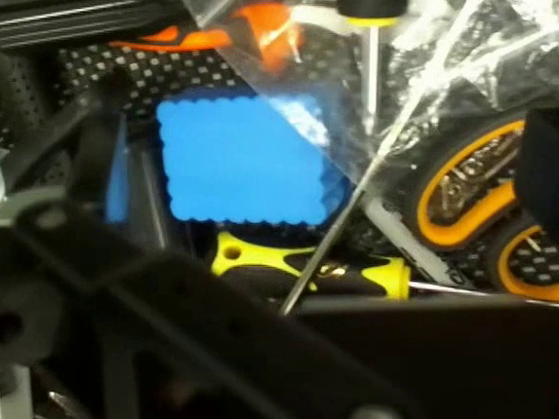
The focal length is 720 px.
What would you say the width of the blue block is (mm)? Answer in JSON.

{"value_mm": 61}

